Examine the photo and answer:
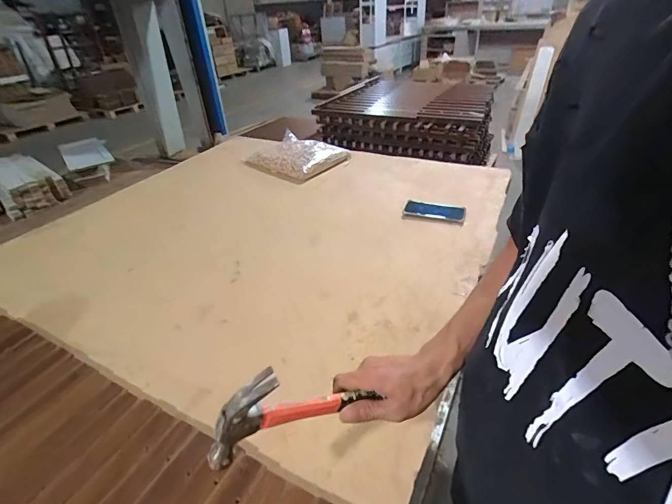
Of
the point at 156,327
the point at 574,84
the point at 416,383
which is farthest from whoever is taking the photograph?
the point at 156,327

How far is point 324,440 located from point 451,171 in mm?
982

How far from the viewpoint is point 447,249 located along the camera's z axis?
0.91 metres

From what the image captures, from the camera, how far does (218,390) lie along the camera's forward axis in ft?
2.04

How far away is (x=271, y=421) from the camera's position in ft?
1.14

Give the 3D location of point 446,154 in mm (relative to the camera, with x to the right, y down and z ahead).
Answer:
(757, -670, 2544)

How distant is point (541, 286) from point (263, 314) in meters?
0.60

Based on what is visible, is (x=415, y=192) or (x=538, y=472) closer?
(x=538, y=472)

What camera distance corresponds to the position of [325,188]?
1.22 metres

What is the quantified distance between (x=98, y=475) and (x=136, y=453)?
4.7 cm

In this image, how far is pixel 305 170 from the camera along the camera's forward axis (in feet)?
4.24

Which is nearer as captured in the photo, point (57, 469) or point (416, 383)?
point (416, 383)

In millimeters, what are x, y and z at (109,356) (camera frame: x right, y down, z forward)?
(-414, 191, 679)

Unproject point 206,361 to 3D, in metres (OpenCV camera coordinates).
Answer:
(-0.231, 0.197, 0.665)

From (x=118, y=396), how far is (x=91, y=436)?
70 mm

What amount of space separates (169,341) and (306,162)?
2.742 ft

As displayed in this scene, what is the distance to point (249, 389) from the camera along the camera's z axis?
0.32 meters

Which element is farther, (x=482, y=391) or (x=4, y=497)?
(x=4, y=497)

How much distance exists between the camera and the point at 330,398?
0.39 m

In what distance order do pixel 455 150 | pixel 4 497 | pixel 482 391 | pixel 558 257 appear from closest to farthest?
1. pixel 558 257
2. pixel 482 391
3. pixel 4 497
4. pixel 455 150

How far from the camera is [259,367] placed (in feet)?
2.13

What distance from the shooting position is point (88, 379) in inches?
24.38

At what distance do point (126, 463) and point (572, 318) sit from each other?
559 mm
